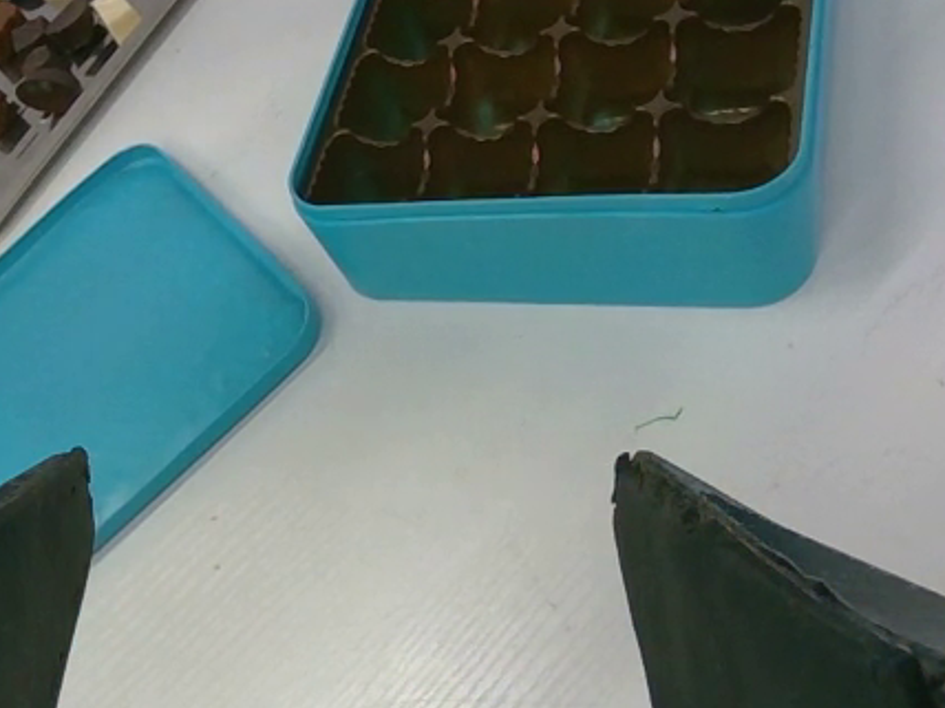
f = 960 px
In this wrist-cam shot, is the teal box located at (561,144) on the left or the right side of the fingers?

right

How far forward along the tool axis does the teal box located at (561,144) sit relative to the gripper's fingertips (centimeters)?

19.8 cm

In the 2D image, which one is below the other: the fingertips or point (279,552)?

point (279,552)

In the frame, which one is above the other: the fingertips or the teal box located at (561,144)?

the teal box located at (561,144)

